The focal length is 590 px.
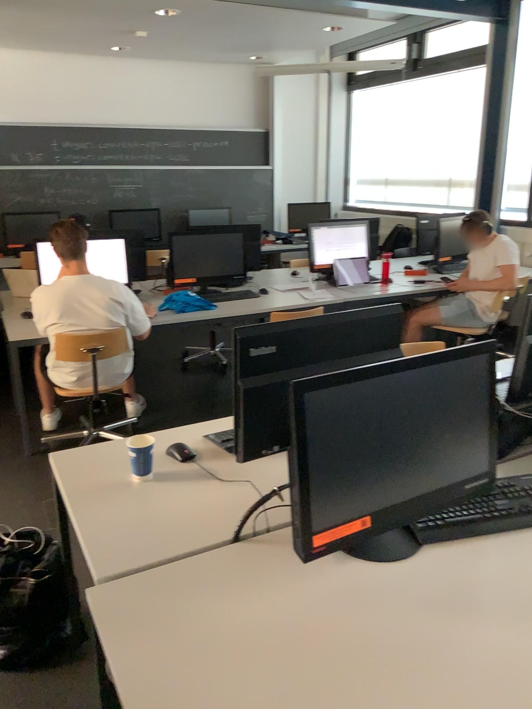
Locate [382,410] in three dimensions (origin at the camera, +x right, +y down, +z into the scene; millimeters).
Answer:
(258, 139, 1296)

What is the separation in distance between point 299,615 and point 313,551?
14 cm

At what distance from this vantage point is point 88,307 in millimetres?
3051

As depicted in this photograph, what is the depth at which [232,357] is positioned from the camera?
61.5 inches

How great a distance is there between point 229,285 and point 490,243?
76.3 inches

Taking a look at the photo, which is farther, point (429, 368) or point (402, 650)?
point (429, 368)

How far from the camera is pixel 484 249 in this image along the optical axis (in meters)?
4.33

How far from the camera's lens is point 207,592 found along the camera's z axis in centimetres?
125

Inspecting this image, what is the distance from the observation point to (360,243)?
4.84 m

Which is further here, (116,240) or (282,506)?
(116,240)

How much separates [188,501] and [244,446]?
0.21 metres

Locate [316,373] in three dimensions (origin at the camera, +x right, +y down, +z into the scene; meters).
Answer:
(0.11, 0.06, 1.28)

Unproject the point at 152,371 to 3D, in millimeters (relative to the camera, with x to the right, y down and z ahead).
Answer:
(-913, 198, 4793)

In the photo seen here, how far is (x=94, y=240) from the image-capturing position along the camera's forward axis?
3912 millimetres

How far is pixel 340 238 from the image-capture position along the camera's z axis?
474 cm

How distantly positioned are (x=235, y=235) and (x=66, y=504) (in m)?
3.39

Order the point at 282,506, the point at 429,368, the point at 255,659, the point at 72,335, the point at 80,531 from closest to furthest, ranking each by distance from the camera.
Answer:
the point at 255,659 < the point at 429,368 < the point at 80,531 < the point at 282,506 < the point at 72,335

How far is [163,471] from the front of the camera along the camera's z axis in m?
1.76

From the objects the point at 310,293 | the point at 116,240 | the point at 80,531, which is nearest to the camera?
the point at 80,531

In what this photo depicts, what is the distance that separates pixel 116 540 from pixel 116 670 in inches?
15.3

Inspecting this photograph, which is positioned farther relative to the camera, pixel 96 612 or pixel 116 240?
pixel 116 240

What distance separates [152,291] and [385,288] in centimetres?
178

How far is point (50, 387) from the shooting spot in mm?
3326
